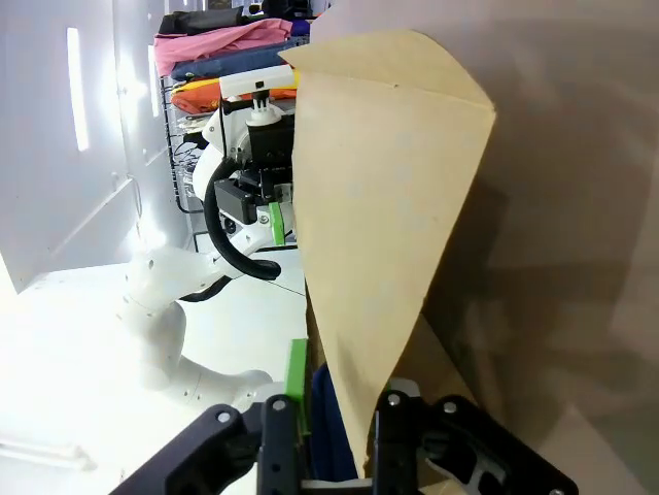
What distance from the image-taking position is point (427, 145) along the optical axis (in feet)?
0.314

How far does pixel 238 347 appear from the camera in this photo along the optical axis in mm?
1757

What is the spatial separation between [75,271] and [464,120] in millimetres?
2385

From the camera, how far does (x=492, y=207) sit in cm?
17.8

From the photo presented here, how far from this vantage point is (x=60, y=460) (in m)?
1.092

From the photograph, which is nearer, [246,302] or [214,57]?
[214,57]

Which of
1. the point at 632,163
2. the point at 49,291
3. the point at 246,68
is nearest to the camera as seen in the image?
the point at 632,163

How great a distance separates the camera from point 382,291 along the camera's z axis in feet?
0.387

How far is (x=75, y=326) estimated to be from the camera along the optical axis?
163.0 cm

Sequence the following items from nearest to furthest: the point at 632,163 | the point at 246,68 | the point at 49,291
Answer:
the point at 632,163 < the point at 246,68 < the point at 49,291

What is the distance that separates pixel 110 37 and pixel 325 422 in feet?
13.711

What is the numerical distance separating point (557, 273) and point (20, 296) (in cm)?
241.4

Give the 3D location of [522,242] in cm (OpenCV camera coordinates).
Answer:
(8.8, -0.6, 15.6)

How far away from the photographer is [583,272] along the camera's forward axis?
11.8cm

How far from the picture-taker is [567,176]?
4.72 inches

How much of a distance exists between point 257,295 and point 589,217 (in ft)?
5.951

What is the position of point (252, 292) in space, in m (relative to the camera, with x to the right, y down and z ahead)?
(-0.388, 0.182, 1.854)

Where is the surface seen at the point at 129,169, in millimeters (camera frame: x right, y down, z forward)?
(-2186, -941, 3608)

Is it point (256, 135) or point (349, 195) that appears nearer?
point (349, 195)

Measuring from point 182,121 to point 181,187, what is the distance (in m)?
0.441

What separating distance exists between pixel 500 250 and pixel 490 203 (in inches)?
0.96

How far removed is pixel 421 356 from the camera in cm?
24.2

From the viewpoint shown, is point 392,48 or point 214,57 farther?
point 214,57
